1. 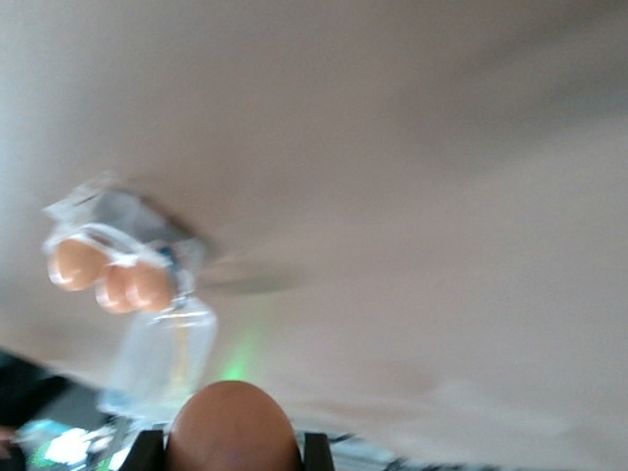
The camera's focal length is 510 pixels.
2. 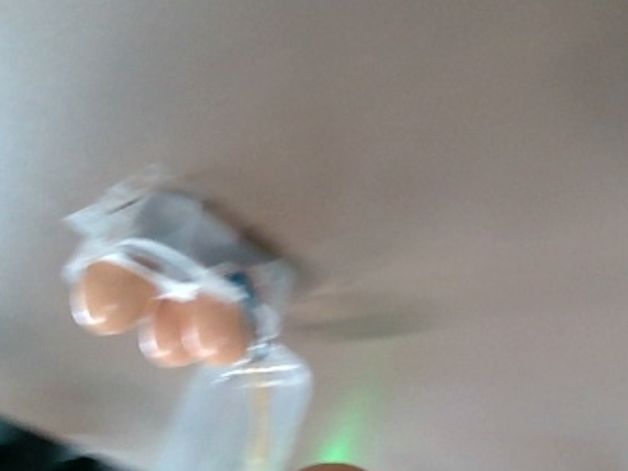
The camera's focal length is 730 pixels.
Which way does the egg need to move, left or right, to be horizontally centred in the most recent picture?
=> Right
